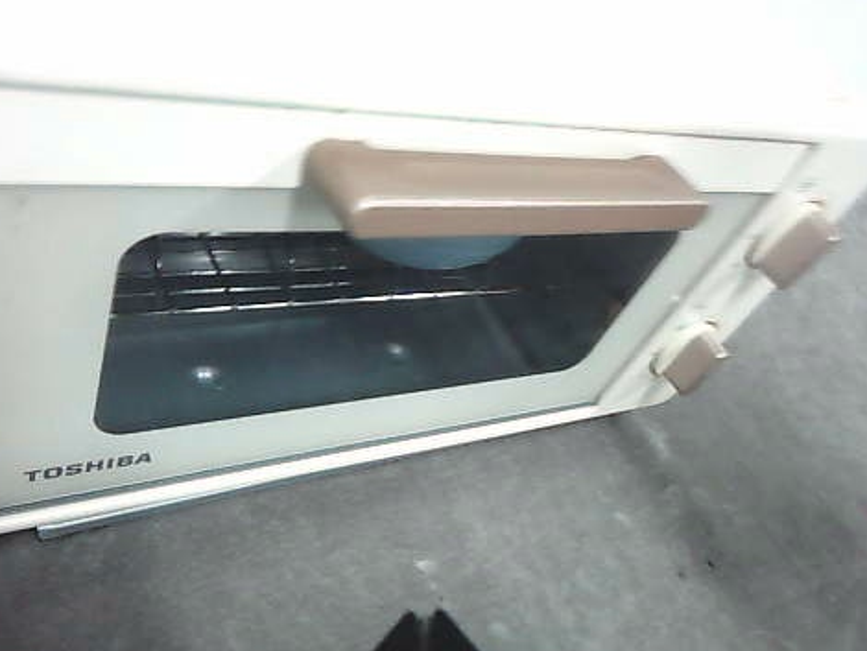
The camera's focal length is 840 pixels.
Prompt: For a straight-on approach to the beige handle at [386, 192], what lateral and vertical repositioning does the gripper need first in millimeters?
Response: left 11, up 54

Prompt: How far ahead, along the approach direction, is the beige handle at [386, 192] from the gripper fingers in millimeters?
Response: 110

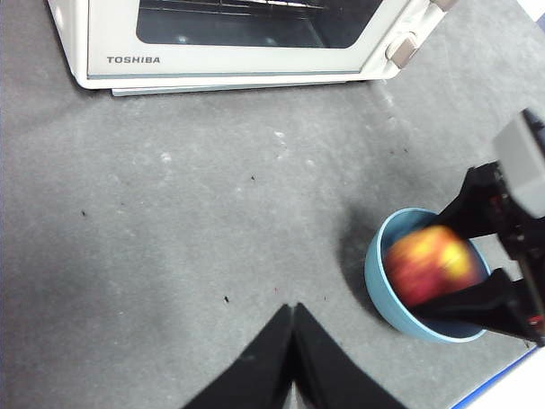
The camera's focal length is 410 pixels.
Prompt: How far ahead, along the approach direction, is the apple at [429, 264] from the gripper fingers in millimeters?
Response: 195

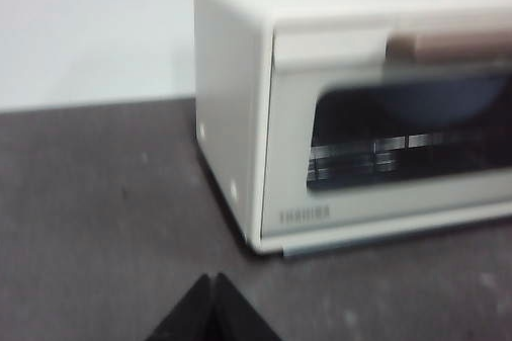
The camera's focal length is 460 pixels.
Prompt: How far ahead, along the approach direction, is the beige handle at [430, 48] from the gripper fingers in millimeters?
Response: 174

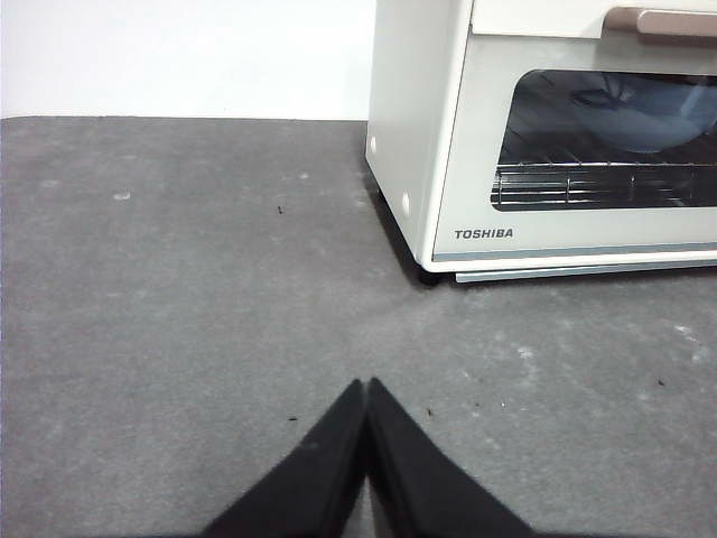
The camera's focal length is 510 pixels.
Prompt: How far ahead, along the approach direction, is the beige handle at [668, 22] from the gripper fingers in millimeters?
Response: 176

